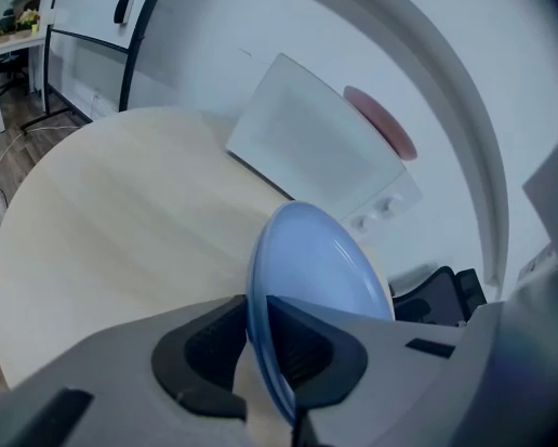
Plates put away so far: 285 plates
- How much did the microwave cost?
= Can't tell from the photo.
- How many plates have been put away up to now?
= So far, 285 plates have been put away.
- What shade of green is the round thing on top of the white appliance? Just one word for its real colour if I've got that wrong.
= Pink
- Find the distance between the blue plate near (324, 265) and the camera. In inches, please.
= 8.0
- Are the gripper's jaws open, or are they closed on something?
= Closed on a plate.
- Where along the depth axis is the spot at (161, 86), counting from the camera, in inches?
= 21.6
